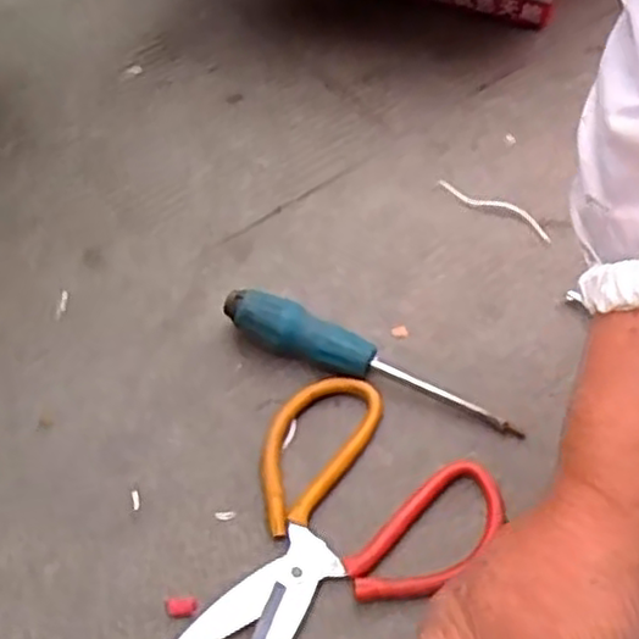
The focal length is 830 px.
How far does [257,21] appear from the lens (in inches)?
27.67

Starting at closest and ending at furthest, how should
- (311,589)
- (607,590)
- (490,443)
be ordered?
1. (607,590)
2. (311,589)
3. (490,443)

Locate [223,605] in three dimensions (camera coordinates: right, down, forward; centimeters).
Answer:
(-5.0, 14.9, 42.7)

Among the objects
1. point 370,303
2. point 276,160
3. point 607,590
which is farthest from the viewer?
point 276,160

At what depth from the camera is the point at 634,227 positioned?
0.281 metres

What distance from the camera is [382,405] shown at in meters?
0.497

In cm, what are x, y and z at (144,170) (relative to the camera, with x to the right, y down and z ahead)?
(-12.7, -10.9, 60.1)

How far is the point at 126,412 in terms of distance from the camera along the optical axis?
0.496 metres

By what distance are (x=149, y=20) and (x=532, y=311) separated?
1.308ft

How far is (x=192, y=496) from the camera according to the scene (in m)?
0.467

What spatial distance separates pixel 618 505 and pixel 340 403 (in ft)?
0.827

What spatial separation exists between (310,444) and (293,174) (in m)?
0.215

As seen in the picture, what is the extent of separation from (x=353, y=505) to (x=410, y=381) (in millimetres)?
86

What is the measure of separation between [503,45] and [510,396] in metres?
0.329

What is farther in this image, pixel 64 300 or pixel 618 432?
pixel 64 300

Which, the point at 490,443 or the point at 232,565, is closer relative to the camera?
the point at 232,565

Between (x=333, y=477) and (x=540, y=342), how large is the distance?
166mm

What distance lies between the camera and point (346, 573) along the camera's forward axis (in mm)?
440

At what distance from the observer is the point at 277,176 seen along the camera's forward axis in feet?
1.984

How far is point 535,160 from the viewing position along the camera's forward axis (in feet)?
2.013

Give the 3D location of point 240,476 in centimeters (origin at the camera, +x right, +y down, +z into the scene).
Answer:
(-4.5, 9.0, 47.4)

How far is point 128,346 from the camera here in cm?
52.2

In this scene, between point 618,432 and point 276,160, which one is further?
point 276,160
